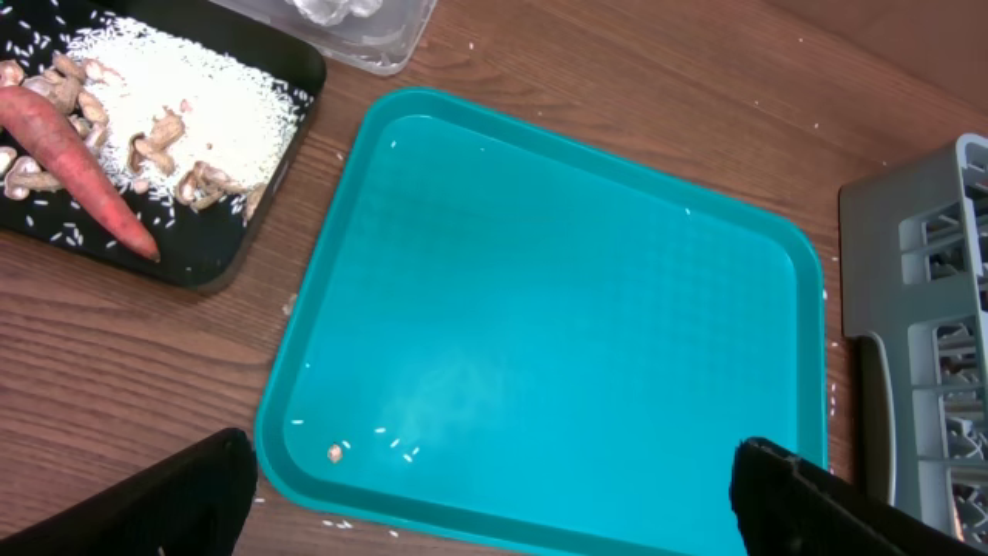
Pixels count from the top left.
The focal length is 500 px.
Do you know how far the fingertips are from the carrot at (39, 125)? [cm] Reply in plain English.
Answer:
Around 35.3 cm, I'd say.
What is the distance that the fingertips are from the teal tray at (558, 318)? [cm] Reply in plain English.
Answer:
I estimate 28.0 cm.
